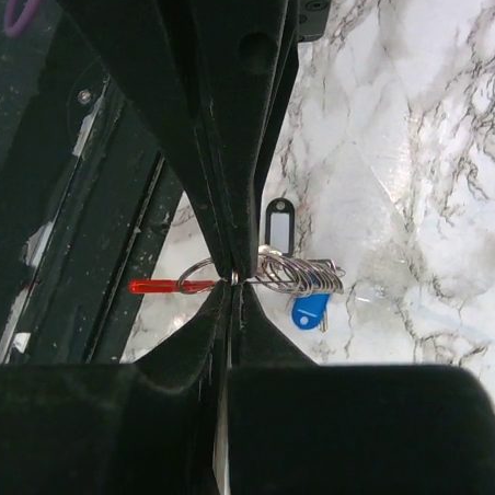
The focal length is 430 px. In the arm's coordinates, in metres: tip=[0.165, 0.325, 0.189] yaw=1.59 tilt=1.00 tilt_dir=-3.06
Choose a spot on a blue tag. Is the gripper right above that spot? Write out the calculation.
Blue tag: at (309, 308)
Going straight down, the gripper lands at: (267, 290)
Error right in the picture ≈ 0.030 m
Error up in the picture ≈ -0.013 m
Picture right, in the arm's axes = (cos(yaw), sin(yaw)) = (cos(1.59), sin(1.59)) = (-0.019, 1.000)
Picture up, in the arm's axes = (-sin(yaw), cos(yaw)) = (-1.000, -0.019)
Move = error right × picture right + error up × picture up = 0.030 × (-0.019, 1.000) + (-0.013) × (-1.000, -0.019) = (0.012, 0.030) m
New position = tip + move = (0.165, 0.325) + (0.012, 0.030) = (0.177, 0.355) m
Length of the move = √(0.012² + 0.030²) = 0.032 m
Lined up (within 0.02 m)? 0.032 ≥ 0.02, so no
